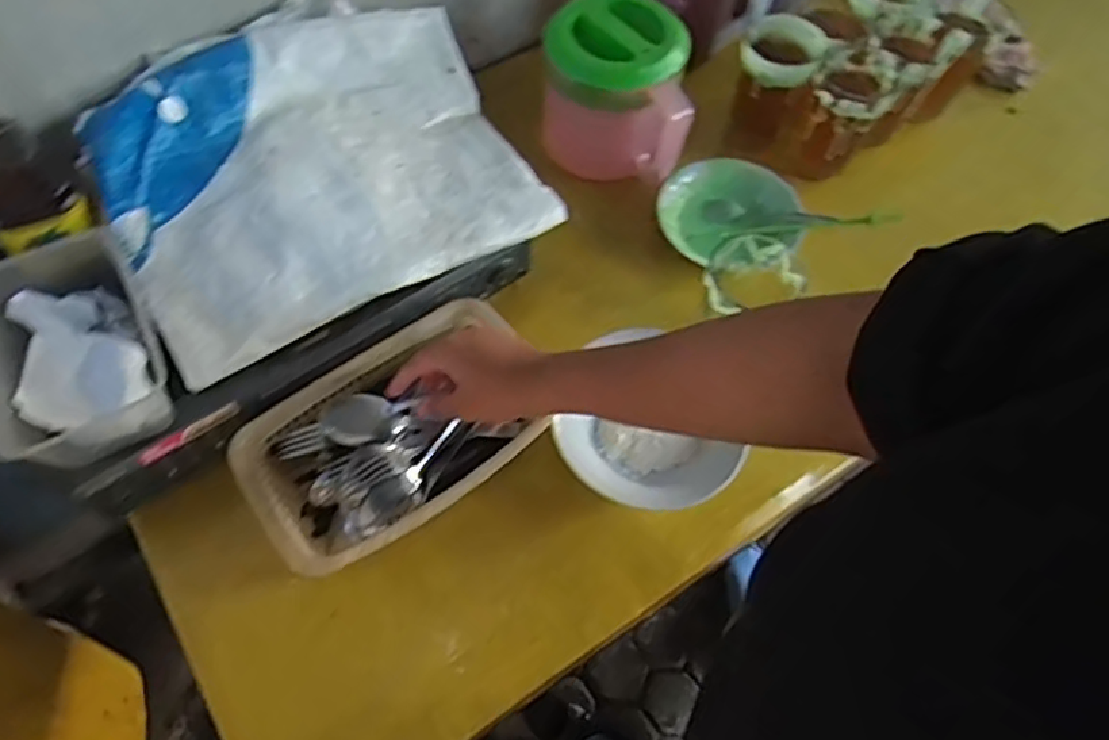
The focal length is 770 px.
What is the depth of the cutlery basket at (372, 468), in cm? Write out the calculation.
Endpoints: (242, 494), (513, 331)
Physical size ~ 27.0 cm
Size in the image = sqrt((513 - 242)**2 + (494 - 331)**2) = 316 px
Depth = focal length * physical size / size in the image = 770 * 27.0 / 316 = 65.8 cm
